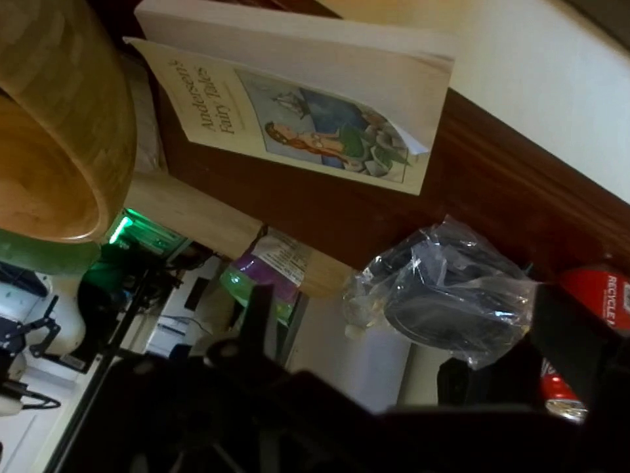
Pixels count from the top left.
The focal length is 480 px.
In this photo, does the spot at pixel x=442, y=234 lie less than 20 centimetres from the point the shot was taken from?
Nope
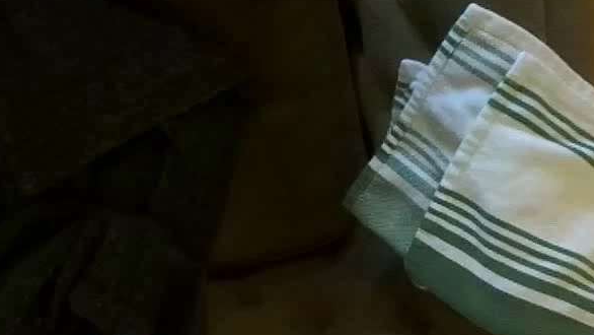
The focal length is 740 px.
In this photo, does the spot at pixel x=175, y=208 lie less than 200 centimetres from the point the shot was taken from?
Yep
